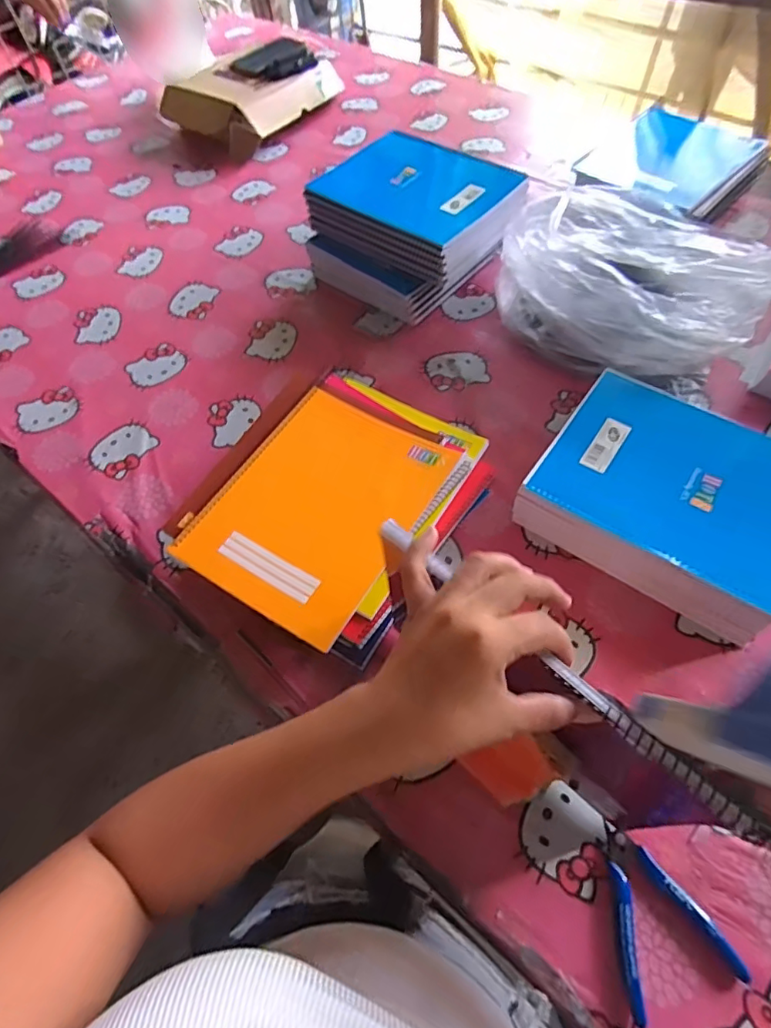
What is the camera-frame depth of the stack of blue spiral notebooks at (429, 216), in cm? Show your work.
Edge pixels: (314, 178), (484, 264)
True size across the view ~ 28.5 cm
Size in pixels = sqrt((484 - 314)**2 + (264 - 178)**2) = 191 px
Focal length ~ 520 px
Depth = focal length * true size / size in pixels = 520 * 28.5 / 191 = 77.6 cm
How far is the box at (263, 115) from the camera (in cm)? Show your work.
Edge pixels: (182, 130), (327, 59)
True size across the view ~ 33.3 cm
Size in pixels = sqrt((327 - 182)**2 + (130 - 59)**2) = 161 px
Depth = focal length * true size / size in pixels = 520 * 33.3 / 161 = 107.6 cm
